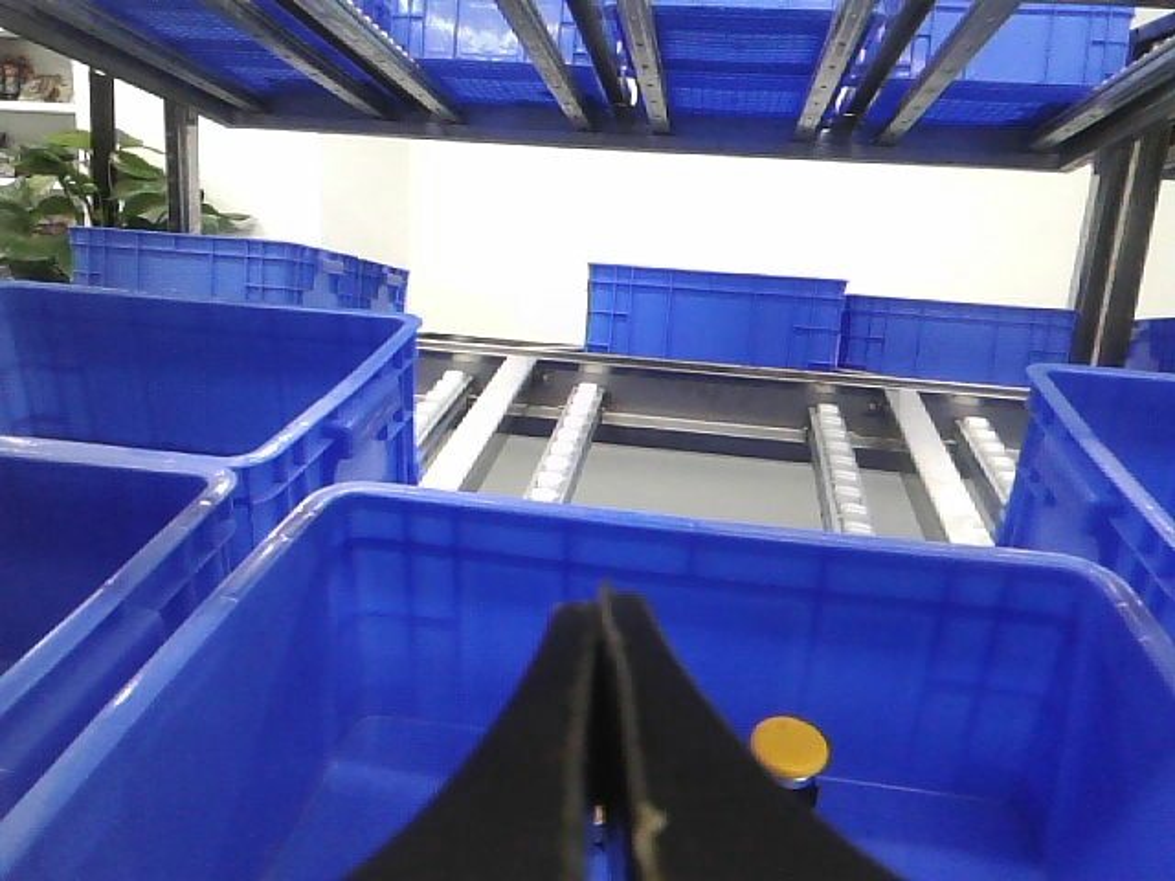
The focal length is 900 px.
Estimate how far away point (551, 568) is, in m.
0.507
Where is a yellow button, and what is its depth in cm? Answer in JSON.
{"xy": [790, 744], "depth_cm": 45.5}
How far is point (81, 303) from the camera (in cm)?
86.7
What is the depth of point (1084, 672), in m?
0.459
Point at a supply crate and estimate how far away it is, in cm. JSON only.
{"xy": [290, 399], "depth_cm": 86.9}
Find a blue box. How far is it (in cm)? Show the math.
Position in the image: (654, 312)
Opposite edges: (589, 308), (840, 325)
Apparent span = sqrt((840 - 589)^2 + (325 - 308)^2) = 252 px
Physical span: about 41.4 cm
Depth = focal length * physical span / apparent span = 900 * 41.4 / 252 = 147.9 cm
